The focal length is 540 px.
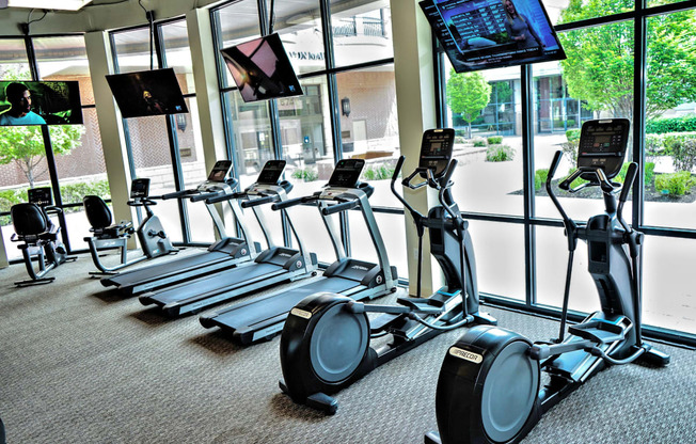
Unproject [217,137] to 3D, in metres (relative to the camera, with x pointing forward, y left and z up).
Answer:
(7.73, 1.88, 1.22)

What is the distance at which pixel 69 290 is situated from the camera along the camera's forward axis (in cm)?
678

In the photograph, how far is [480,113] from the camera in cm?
502

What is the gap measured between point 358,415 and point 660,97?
10.4ft

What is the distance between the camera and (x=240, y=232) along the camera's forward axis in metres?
8.11

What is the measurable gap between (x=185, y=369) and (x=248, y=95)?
3.65 metres

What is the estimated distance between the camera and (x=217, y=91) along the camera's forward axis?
7.66m

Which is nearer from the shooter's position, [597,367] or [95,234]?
[597,367]

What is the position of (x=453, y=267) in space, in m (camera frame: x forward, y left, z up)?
(4.55, -0.89, -0.38)

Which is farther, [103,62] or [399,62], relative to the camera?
[103,62]

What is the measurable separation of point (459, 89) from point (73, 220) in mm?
6806

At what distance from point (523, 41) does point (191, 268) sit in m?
4.74

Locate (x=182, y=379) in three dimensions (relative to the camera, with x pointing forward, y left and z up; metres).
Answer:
(4.16, 1.29, -1.22)

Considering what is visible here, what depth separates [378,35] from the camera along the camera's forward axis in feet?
18.6

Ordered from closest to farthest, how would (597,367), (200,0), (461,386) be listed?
(461,386) → (597,367) → (200,0)

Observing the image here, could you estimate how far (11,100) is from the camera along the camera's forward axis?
25.7 feet

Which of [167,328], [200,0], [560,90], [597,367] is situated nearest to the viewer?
[597,367]

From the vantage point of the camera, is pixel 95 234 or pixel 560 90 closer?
pixel 560 90

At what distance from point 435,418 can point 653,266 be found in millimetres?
2252

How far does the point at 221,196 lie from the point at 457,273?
314 centimetres

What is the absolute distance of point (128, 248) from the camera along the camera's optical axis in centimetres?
886

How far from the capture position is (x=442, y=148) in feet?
14.6

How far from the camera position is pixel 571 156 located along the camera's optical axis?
455cm
